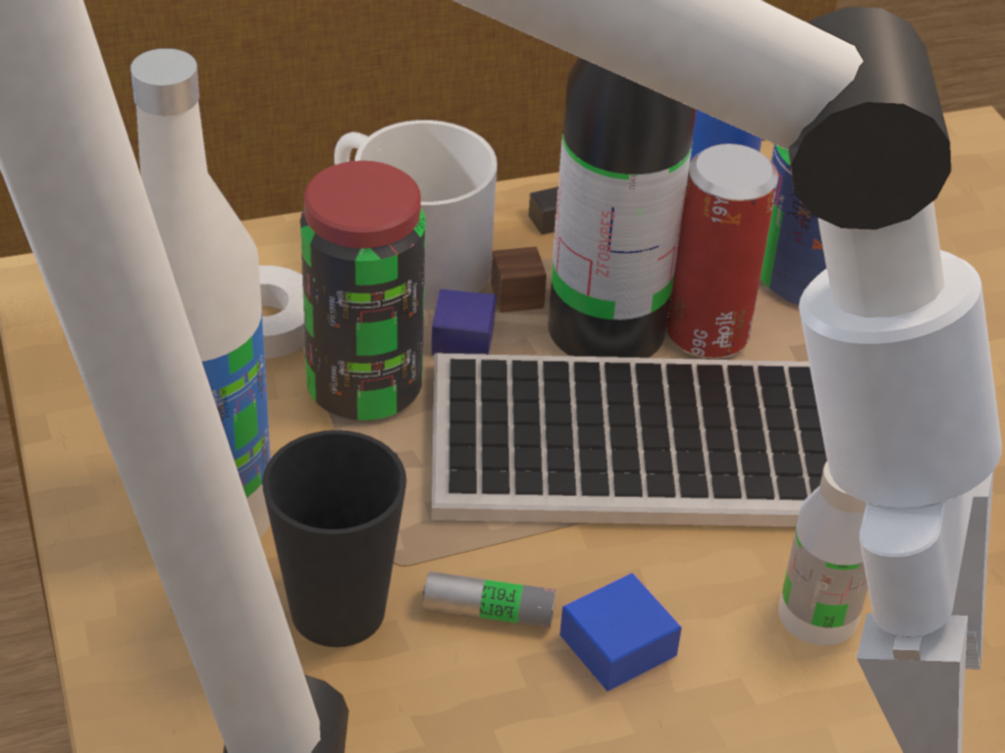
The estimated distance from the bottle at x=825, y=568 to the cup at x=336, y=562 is 255 mm.
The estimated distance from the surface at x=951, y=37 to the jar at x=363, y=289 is 2348 mm.
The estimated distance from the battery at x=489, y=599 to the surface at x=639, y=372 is 206 mm.
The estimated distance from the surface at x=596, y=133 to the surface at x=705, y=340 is 174 mm.
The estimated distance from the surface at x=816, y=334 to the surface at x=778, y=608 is 376 mm.
